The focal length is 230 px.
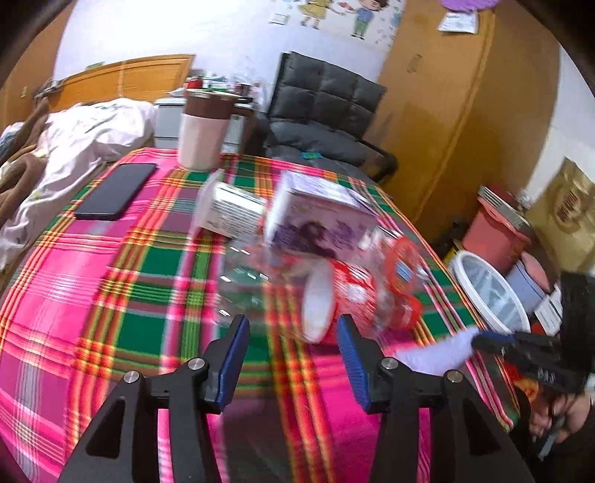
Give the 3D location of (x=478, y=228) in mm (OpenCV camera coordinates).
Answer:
(667, -117, 632)

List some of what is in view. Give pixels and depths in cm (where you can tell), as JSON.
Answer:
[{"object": "jug", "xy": [205, 129], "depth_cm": 28.8}, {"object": "red-and-white cup", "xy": [335, 297], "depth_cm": 13.1}, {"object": "black phone", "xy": [115, 191], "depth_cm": 22.9}, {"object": "net", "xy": [435, 353]}, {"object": "grey chair", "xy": [324, 112], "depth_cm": 75.6}, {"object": "purple box", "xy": [319, 219], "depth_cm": 15.1}]

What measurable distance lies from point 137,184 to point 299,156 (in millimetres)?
585

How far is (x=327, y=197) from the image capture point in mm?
144

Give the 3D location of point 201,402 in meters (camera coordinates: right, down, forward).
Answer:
(-0.031, 0.047, 0.060)

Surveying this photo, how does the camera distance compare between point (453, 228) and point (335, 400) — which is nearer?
point (335, 400)

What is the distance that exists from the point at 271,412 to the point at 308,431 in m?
0.027

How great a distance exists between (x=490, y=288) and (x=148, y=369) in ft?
2.106

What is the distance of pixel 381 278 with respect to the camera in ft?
0.504

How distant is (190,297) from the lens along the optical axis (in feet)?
0.545

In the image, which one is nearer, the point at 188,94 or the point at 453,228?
the point at 188,94

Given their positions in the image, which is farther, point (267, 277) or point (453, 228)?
point (453, 228)

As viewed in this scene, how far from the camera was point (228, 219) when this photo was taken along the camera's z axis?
210 mm

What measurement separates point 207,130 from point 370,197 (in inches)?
13.52

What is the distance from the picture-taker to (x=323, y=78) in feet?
2.123

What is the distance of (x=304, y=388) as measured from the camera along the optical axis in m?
0.138

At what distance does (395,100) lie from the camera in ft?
2.611

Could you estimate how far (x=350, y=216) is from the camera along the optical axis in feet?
0.504
